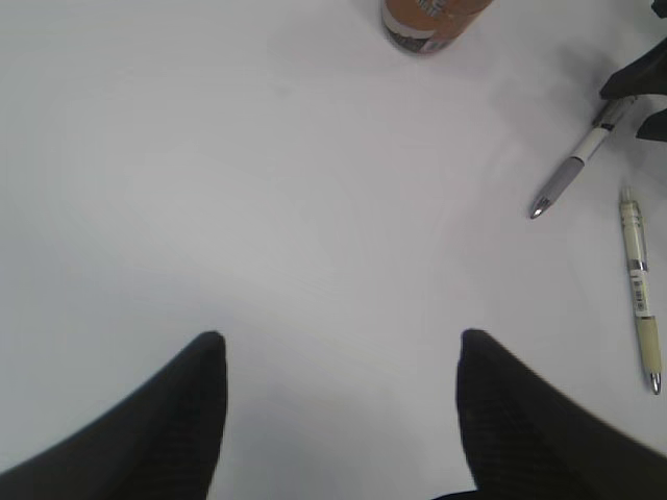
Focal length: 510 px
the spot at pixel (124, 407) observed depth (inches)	3
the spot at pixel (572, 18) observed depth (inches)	15
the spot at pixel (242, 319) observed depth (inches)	12
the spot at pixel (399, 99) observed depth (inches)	13
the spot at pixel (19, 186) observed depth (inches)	11
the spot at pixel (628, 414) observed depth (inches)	14
